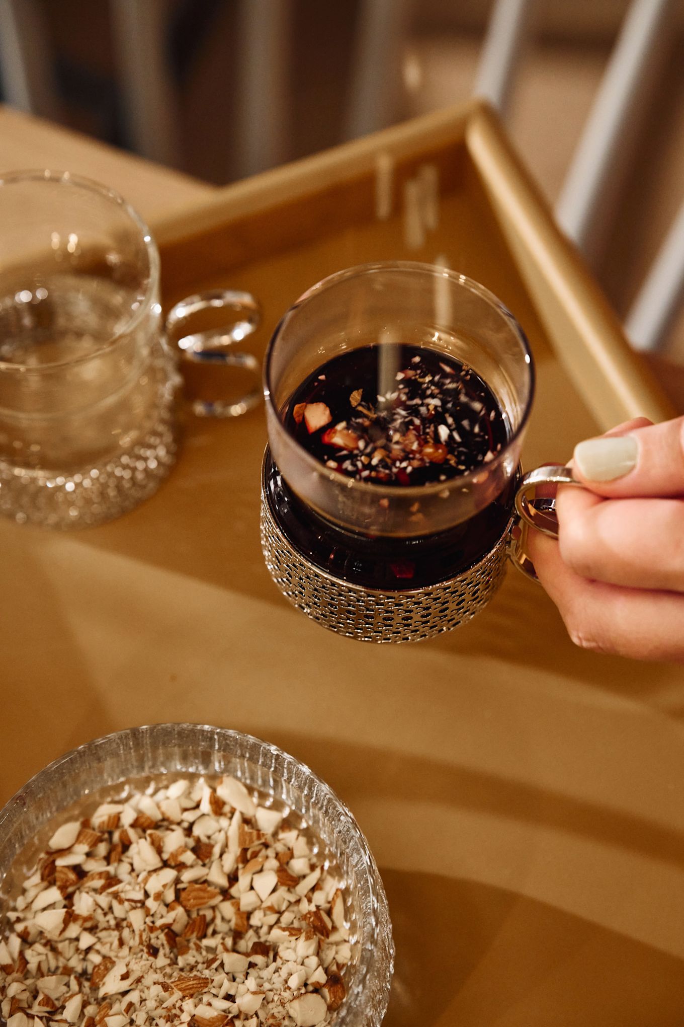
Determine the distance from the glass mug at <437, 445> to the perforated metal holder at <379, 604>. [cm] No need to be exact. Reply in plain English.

approx 5 cm

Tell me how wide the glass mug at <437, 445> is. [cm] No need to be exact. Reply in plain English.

Roughly 8 cm.

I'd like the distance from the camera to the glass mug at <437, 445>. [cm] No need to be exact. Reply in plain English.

It's roughly 40 cm from the lens.

